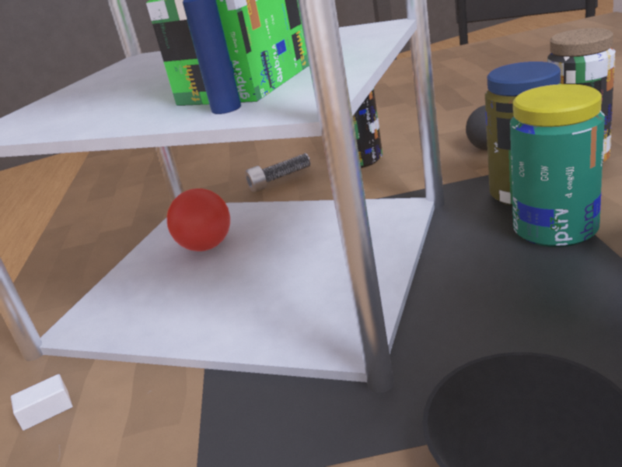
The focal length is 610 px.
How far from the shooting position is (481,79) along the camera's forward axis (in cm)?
104.7

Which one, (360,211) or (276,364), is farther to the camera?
(276,364)

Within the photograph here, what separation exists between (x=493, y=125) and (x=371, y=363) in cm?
30.2

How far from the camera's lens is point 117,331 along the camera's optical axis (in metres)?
0.549

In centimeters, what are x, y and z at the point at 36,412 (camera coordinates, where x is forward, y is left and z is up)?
(46.7, 21.0, -13.7)

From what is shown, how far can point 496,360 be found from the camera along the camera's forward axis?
0.400 m

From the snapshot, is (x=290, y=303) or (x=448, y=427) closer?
(x=448, y=427)

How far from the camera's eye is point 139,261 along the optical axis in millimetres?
661

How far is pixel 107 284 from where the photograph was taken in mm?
630

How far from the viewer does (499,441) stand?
37.3 cm

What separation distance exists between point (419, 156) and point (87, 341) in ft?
1.534

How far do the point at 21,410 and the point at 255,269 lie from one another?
0.777ft

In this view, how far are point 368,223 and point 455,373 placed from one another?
0.372 ft

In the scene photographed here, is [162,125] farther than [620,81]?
No

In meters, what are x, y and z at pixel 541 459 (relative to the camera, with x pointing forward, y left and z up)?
(0.356, -0.135, -0.132)

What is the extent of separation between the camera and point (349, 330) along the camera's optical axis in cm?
48.9

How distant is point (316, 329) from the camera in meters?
0.498
